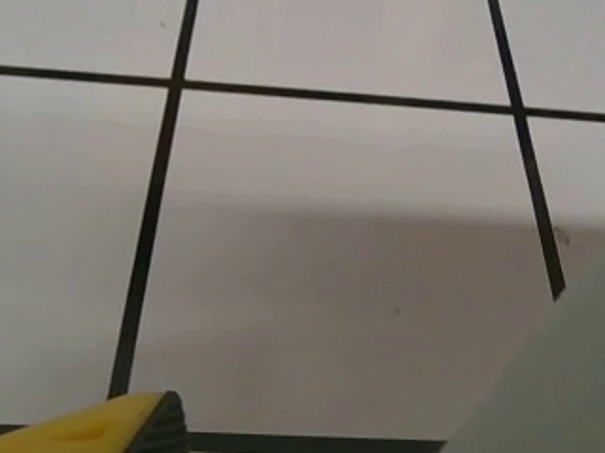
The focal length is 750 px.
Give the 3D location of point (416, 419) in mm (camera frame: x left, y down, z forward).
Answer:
(-24, 40, 160)

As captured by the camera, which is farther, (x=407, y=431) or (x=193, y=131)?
(x=193, y=131)

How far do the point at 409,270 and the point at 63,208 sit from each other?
85 millimetres

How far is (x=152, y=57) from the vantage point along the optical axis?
0.710 ft

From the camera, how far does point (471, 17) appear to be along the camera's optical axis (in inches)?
9.43

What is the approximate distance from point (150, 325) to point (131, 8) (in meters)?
0.11

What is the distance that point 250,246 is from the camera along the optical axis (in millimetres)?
182

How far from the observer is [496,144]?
0.680 feet

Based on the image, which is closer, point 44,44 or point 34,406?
point 34,406

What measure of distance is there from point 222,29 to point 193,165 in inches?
2.15

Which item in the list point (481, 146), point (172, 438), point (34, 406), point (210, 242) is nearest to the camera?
point (172, 438)

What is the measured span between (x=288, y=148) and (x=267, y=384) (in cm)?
6.7

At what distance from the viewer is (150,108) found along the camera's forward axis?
205 mm

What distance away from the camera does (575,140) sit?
21.1 cm

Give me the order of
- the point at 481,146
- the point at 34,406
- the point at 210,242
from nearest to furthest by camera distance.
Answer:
the point at 34,406, the point at 210,242, the point at 481,146

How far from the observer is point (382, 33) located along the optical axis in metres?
0.23

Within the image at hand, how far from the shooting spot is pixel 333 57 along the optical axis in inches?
8.77

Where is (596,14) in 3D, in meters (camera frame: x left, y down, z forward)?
(-0.101, -0.073, 0.247)

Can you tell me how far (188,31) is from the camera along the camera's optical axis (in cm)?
22.4

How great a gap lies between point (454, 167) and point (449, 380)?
0.204ft

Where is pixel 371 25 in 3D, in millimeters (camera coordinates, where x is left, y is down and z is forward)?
(-22, -64, 233)

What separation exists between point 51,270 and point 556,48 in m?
0.17

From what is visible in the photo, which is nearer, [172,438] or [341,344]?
[172,438]
